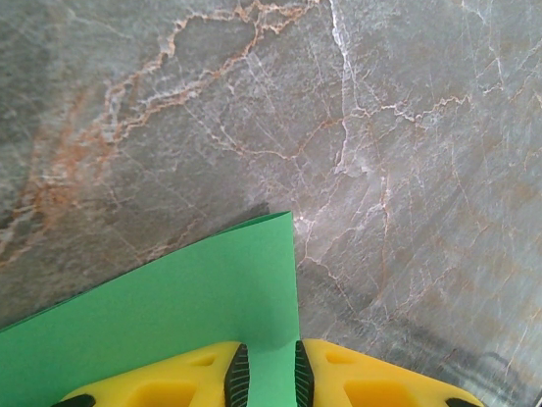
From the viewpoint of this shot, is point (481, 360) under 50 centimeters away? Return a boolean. True
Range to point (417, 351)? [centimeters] Around 15.9 centimeters.
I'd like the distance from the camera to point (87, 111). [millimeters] I'd say 57 millimeters.
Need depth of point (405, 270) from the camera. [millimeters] It's roughly 134 millimeters from the lens.
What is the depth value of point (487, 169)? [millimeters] It's about 156 millimeters away.
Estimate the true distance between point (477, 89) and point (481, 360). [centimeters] It's about 16.7 centimeters.
